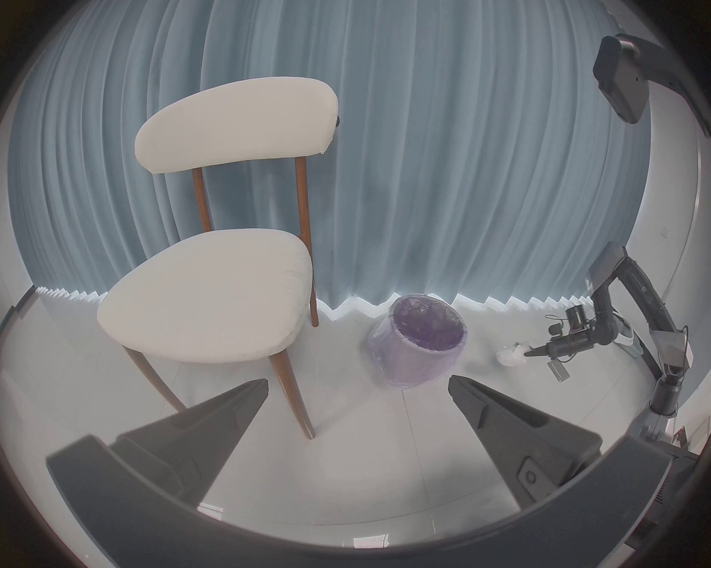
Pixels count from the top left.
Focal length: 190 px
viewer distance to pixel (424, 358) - 48.0cm.
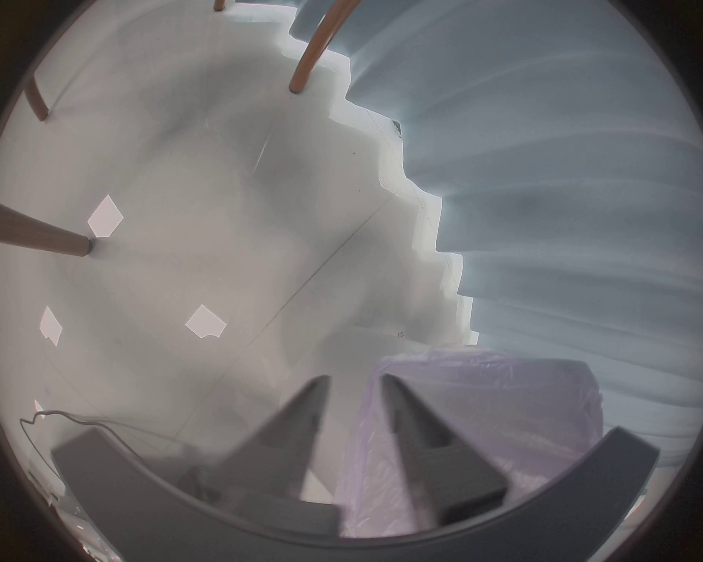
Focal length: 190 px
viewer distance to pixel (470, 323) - 68.1cm.
